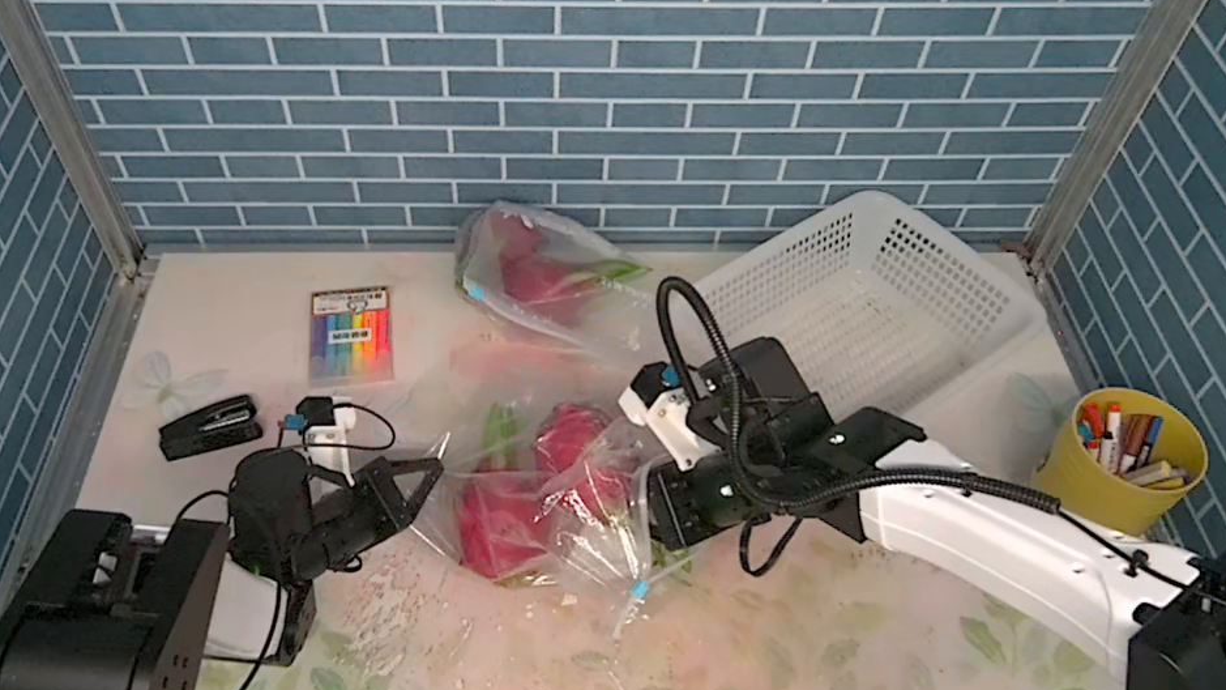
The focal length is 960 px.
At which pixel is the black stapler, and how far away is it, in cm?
(229, 422), 104.1 cm
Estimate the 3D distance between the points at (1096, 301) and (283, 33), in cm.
100.7
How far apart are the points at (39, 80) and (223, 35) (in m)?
0.208
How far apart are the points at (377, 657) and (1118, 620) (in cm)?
63.2
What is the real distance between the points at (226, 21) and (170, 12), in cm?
5.9
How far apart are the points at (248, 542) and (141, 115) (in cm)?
59.5
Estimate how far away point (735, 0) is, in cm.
100.0
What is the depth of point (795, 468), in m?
0.651
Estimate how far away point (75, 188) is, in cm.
115.5
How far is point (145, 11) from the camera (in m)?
1.009
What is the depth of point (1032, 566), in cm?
51.7
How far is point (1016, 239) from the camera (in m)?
1.278
